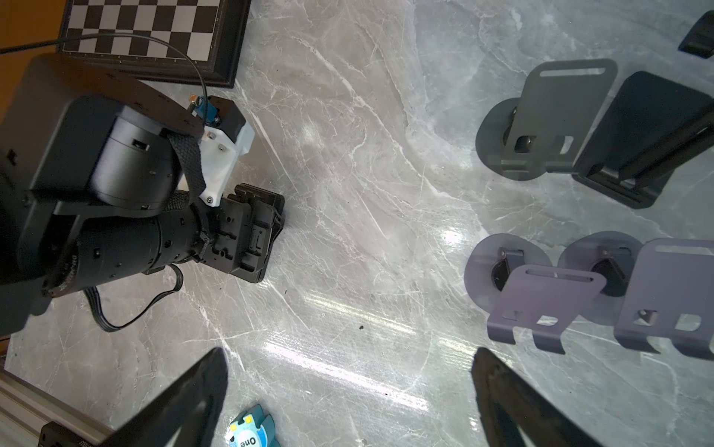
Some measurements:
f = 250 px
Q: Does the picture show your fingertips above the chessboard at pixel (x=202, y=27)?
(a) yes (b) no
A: b
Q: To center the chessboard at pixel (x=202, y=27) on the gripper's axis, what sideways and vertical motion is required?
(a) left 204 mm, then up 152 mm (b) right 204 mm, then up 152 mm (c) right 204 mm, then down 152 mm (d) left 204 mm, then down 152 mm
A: a
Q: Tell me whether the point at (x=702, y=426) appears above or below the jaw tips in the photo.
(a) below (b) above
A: a
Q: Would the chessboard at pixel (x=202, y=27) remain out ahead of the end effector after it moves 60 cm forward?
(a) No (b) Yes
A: a
